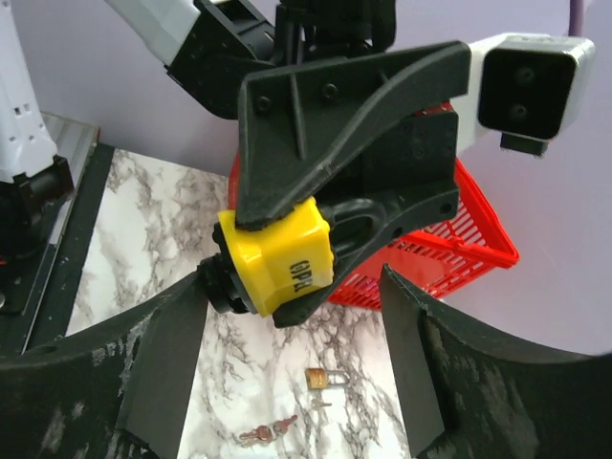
Depth estimate for the spot at pixel [516, 393], please.
A) 1 in
B) 4 in
C) 2 in

C)

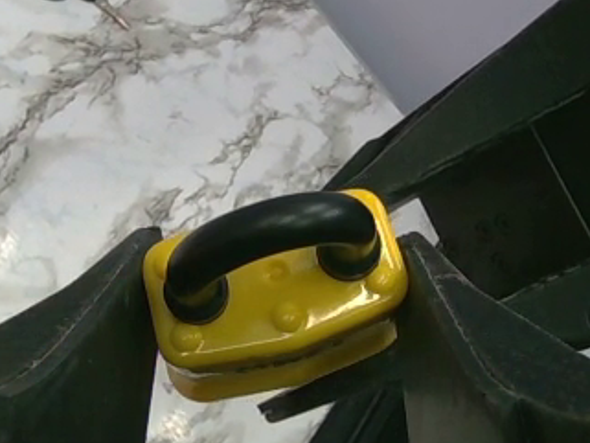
Depth estimate for the spot at pixel [563, 15], please.
A) 4 in
B) 3 in
C) 9 in
D) 6 in

D)

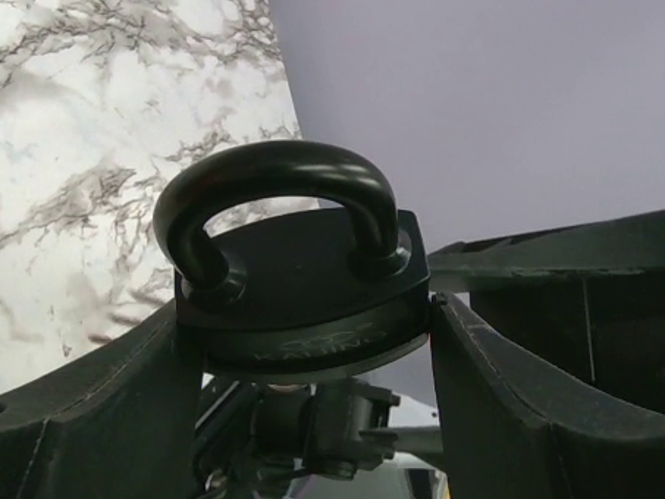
Depth estimate for the spot at pixel [320, 181], please.
A) 9 in
B) 4 in
C) 6 in

B)

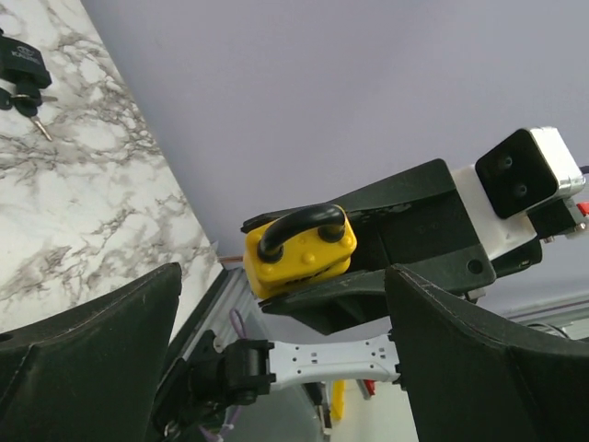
Depth estimate for the spot at pixel [294, 322], please.
A) 66 in
B) 127 in
C) 35 in

C)

